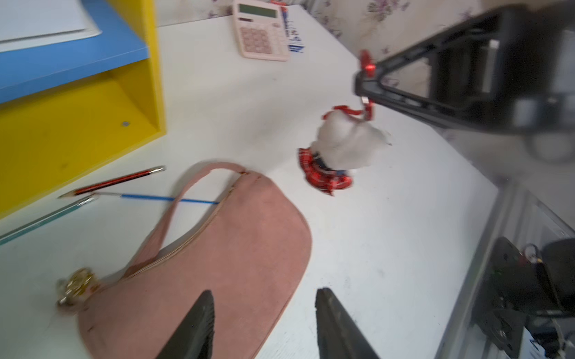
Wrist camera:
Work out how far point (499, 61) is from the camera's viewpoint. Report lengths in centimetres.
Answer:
approx. 14.0cm
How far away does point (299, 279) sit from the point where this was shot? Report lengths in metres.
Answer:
approx. 0.295m
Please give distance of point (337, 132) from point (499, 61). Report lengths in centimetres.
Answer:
approx. 10.1cm
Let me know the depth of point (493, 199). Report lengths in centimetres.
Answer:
approx. 56.7cm
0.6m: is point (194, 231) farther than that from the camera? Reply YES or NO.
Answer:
NO
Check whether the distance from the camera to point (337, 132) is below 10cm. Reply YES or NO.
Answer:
NO
